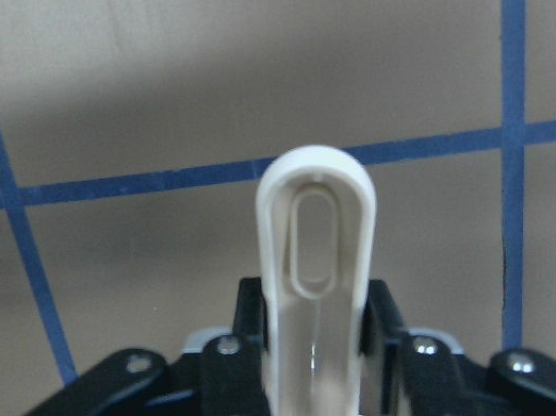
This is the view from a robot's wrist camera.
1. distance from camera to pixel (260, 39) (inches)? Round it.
Pixel (260, 39) sits about 9 inches away.
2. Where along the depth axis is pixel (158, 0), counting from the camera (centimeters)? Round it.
Approximately 22 centimeters.
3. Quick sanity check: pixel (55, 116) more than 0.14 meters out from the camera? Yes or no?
yes
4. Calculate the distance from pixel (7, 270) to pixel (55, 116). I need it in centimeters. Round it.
The distance is about 9 centimeters.
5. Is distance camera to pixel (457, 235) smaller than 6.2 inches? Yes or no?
no
